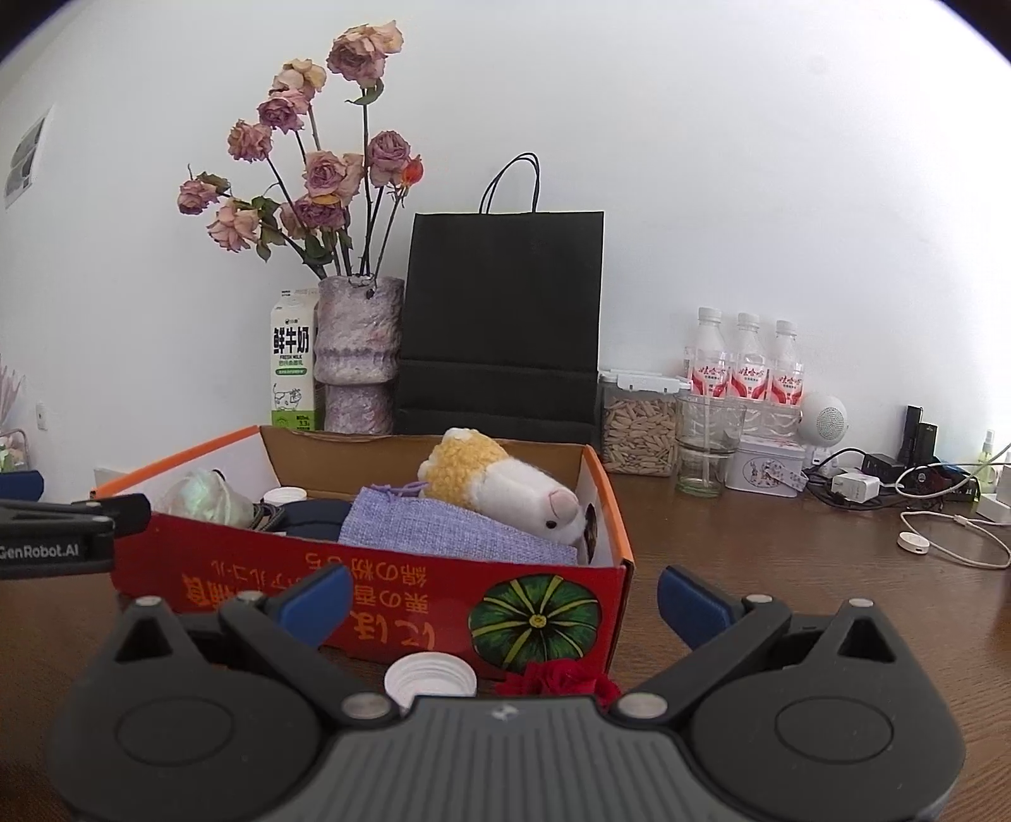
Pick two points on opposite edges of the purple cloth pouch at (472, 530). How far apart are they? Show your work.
Real span ≈ 12.0 cm
Opposite edges: (348, 515), (543, 539)
Apparent span = √((543 - 348)² + (539 - 515)²) = 196 px
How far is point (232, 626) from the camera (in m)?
0.072
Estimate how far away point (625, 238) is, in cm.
61.4
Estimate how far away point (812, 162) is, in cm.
52.3
